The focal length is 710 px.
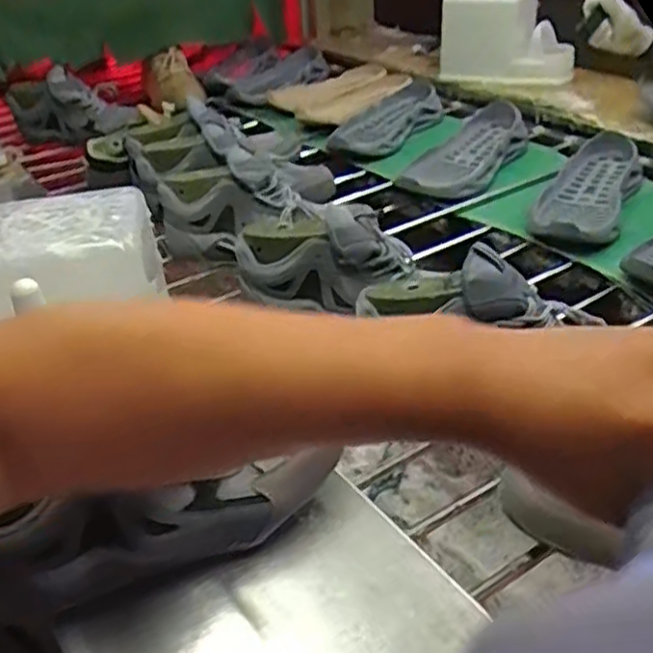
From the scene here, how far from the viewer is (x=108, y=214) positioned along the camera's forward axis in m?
0.64

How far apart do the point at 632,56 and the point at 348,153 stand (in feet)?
2.04

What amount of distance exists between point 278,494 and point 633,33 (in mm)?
1246

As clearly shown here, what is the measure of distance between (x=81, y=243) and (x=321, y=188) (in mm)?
509

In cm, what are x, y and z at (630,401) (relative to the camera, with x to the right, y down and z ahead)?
(11.4, 2.8, 26.9)

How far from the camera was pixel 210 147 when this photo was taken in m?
1.02

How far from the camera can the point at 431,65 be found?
1.57m

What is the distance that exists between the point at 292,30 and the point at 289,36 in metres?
0.02

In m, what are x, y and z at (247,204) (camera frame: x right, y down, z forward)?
(-0.103, -0.157, 0.919)

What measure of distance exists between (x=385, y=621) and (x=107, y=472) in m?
0.23

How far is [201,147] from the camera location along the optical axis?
1024 millimetres

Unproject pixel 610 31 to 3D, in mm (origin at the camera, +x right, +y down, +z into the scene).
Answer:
(526, -548, 1347)

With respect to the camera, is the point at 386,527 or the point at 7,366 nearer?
the point at 7,366

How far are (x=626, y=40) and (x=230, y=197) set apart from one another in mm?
908

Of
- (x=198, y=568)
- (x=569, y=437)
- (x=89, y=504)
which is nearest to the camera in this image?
(x=569, y=437)

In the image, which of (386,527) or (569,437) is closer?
(569,437)

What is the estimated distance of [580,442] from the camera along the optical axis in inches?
11.33

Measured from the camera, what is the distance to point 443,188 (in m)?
1.09

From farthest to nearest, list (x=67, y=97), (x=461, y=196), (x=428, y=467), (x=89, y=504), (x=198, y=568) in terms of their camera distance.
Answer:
(x=67, y=97) > (x=461, y=196) > (x=428, y=467) > (x=198, y=568) > (x=89, y=504)

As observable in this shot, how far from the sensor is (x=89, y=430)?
1.004 feet

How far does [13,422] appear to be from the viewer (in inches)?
11.81

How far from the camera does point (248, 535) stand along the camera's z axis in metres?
0.51

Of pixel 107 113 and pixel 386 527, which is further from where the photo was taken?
pixel 107 113
